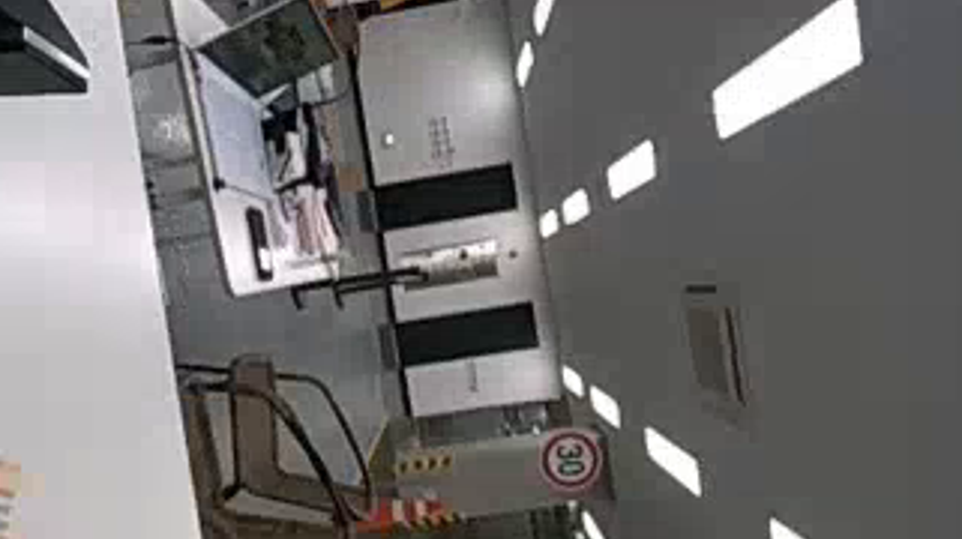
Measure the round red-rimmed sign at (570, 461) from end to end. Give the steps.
True span ≈ 44.1 cm
Opposite edges: (540, 461), (600, 461)
Span in the image = 600 − 540 = 60 px
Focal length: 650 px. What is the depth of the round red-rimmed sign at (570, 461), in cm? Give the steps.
Depth = focal length × true span / span in the image = 650 × 44.1 / 60 = 477.8 cm
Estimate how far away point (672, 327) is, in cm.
482.9
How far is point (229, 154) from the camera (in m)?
1.267
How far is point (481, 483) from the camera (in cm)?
814.7
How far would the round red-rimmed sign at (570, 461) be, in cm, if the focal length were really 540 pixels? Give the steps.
Depth = focal length × true span / span in the image = 540 × 44.1 / 60 = 396.9 cm
